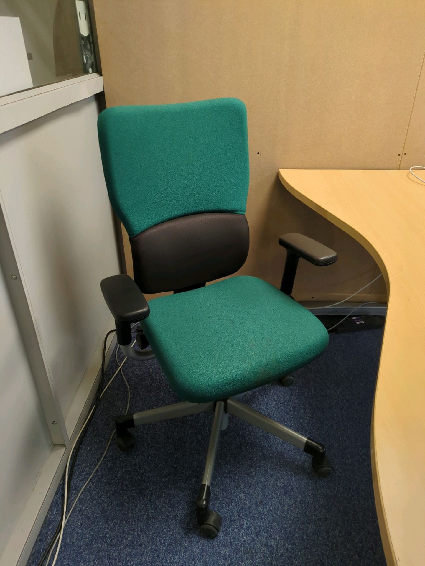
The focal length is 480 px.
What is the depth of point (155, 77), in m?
1.654
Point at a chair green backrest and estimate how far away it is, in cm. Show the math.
Location: (179, 188)
Endpoints: (167, 105), (193, 285)
Apparent size = sqrt((193 - 167)^2 + (285 - 105)^2) = 182 px
True size: about 51.1 cm
Depth = focal length * true size / apparent size = 480 * 51.1 / 182 = 134.8 cm
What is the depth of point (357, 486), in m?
1.439
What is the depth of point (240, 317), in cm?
132.6
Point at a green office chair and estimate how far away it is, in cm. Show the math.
Location: (193, 251)
Endpoints: (159, 105), (217, 533)
Apparent size = sqrt((217 - 159)^2 + (533 - 105)^2) = 432 px
True size: about 119.0 cm
Depth = focal length * true size / apparent size = 480 * 119.0 / 432 = 132.2 cm
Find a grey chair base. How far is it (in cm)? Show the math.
Location: (219, 424)
Endpoints: (117, 431), (326, 457)
Apparent size = sqrt((326 - 117)^2 + (457 - 431)^2) = 211 px
True size: about 63.9 cm
Depth = focal length * true size / apparent size = 480 * 63.9 / 211 = 145.4 cm
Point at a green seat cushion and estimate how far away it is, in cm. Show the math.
Location: (230, 337)
Endpoints: (150, 342), (325, 330)
Apparent size = sqrt((325 - 150)^2 + (342 - 330)^2) = 175 px
True size: about 45.5 cm
Depth = focal length * true size / apparent size = 480 * 45.5 / 175 = 124.8 cm
